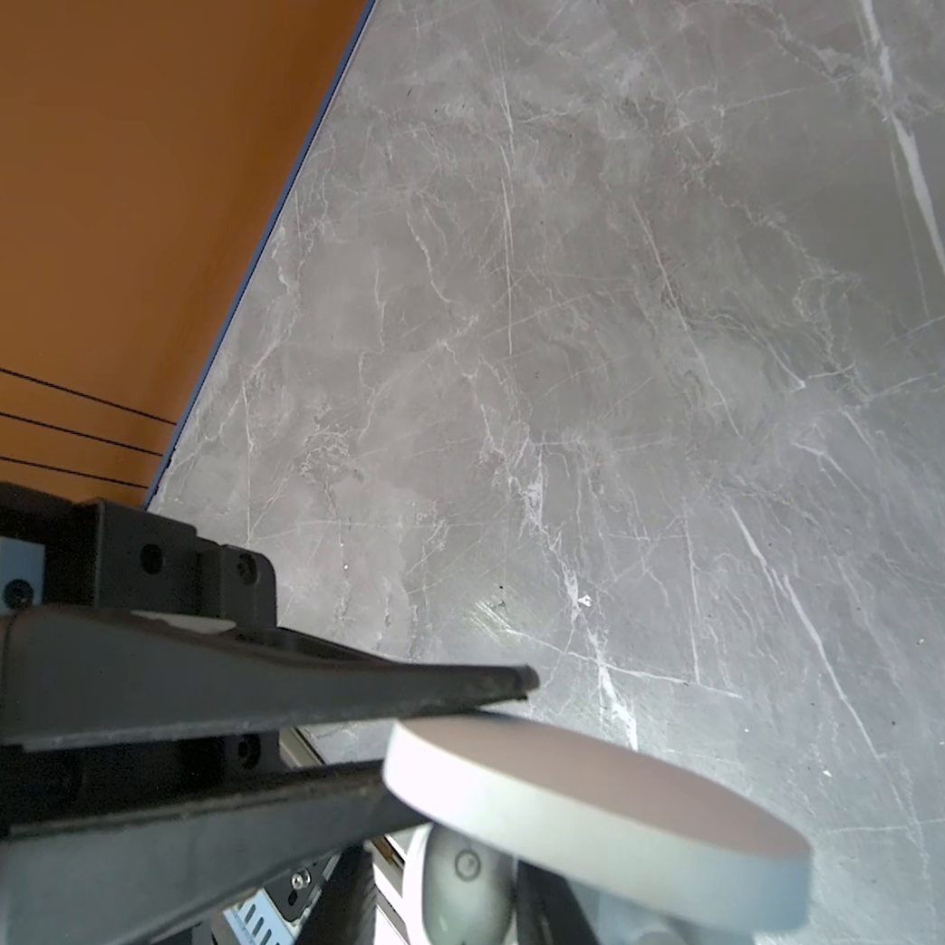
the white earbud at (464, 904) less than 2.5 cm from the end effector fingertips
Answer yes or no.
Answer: Yes
